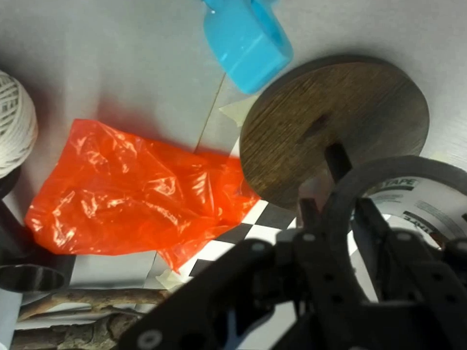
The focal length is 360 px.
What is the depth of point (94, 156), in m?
0.26
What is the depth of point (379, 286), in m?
0.14
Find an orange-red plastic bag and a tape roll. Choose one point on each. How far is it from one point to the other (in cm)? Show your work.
Orange-red plastic bag: at (137, 196), depth: about 31.4 cm
Tape roll: at (421, 190), depth: about 18.9 cm
Gap across the image: about 19.5 cm
Depth gap = 31.4 - 18.9 = 12.5 cm
Distance = sqrt(gap across the image^2 + depth gap^2) = sqrt(19.5^2 + 12.5^2) = 23.2 cm
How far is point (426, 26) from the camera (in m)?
0.26
